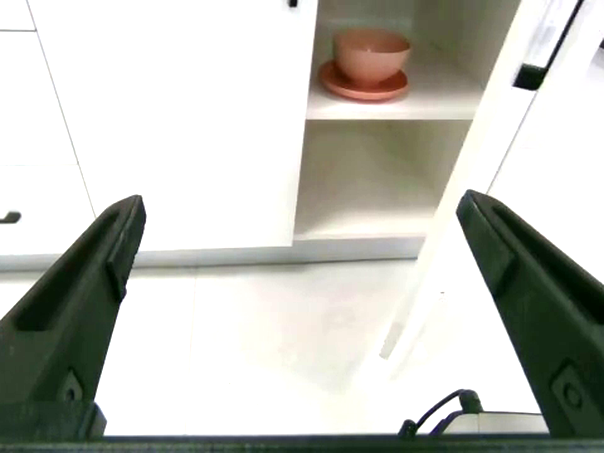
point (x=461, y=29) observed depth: 90 centimeters
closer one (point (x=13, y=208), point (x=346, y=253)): Point (x=13, y=208)
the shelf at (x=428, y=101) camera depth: 77 centimeters
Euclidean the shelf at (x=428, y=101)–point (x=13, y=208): 78 centimeters
